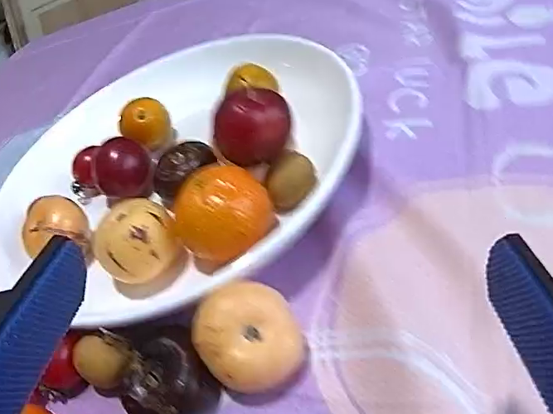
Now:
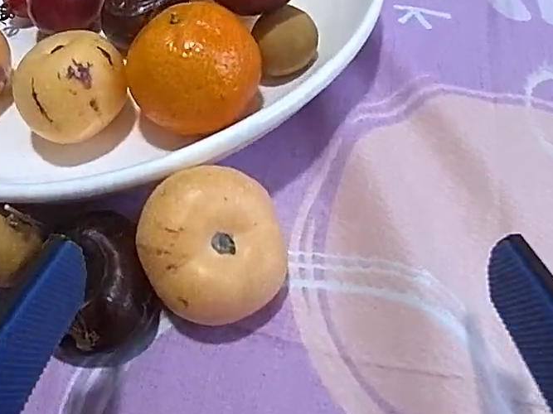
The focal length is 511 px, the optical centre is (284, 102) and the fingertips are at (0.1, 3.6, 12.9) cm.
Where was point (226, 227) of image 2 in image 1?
[251, 322]
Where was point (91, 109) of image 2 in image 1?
[152, 257]
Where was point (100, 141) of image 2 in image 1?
[164, 277]
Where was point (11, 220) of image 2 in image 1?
[105, 339]
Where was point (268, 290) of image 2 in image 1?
[289, 363]
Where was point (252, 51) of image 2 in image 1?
[260, 195]
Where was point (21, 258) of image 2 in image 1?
[117, 363]
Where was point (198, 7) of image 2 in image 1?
[216, 170]
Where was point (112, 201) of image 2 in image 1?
[175, 317]
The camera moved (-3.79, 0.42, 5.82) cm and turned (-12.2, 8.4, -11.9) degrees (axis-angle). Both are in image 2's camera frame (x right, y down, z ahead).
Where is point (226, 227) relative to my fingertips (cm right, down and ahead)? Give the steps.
In image 1: (251, 322)
Lens distortion: large, but it has little effect on this depth
Without the rotation = (251, 322) rotated by (12.2, -8.4, 11.9) degrees = (147, 188)
Shift in x = 147 − 226 = -79 px
Pixels from centre = 147 − 284 = -137 px
Depth = (focal length × move right − pixels from centre × move ahead) / shift = (511 × (-3.79) − (-137) × 5.82) / (-79) = (-1936.69 − (-797.34)) / (-79) = -1139.35 / (-79) = 14.4 cm
Right of the camera = (x − centre x) × depth / focal length = (226 − 284) × 14.4 / 511 = -1.6 cm
Down from the camera = (y − centre y) × depth / focal length = (227 − 102) × 14.4 / 511 = 3.5 cm
From the fingertips = (right, down, depth) − fingertips = (-1.6, 3.5, 14.4) − (0.1, 3.6, 12.9) = (-1.7, -0.1, 1.5) cm
Would closing now pinch that exact spot? maybe
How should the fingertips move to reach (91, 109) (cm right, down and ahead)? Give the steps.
In image 1: (152, 257)
Lens distortion: too large to triangulate
Depth by eye ≈ 16.8 cm
Right of the camera ≈ -6.7 cm
Down from the camera ≈ 0.3 cm
From the fingertips = (right, down, depth) − fingertips = (-6.7, 0.3, 16.8) − (0.1, 3.6, 12.9) = (-6.8, -3.3, 3.9) cm
Would closing now pinch that exact spot? no
